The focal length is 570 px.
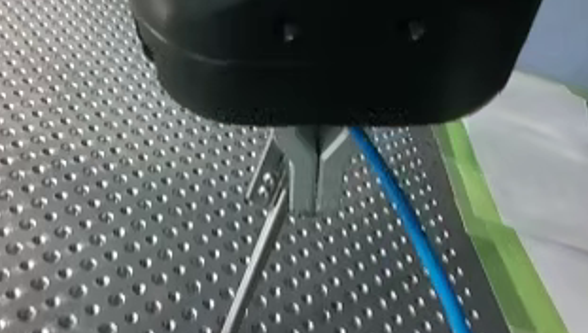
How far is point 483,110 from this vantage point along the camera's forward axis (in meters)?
0.712

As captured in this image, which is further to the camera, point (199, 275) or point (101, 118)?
point (101, 118)

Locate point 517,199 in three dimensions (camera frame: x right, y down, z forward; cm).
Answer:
(21.0, 3.1, 55.3)

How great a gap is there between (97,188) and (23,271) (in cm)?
8.3

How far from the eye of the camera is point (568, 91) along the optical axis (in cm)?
90.9

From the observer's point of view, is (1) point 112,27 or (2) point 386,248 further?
(1) point 112,27

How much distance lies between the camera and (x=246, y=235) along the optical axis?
382 mm

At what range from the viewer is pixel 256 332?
1.062 ft

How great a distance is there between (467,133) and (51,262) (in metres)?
0.467

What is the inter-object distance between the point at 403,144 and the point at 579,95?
0.492 meters

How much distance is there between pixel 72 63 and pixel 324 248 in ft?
0.880

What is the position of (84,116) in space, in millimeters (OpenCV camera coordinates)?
(-158, -38, 429)

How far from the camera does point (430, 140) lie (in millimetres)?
587

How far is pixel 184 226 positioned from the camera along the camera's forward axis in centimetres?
37.3

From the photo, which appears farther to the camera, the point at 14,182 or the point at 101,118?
the point at 101,118

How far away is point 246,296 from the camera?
275 millimetres

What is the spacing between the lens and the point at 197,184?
0.407 meters

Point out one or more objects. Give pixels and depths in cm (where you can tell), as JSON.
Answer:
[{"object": "thin upright post", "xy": [250, 282], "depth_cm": 27.0}, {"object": "blue cable", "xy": [422, 258]}]
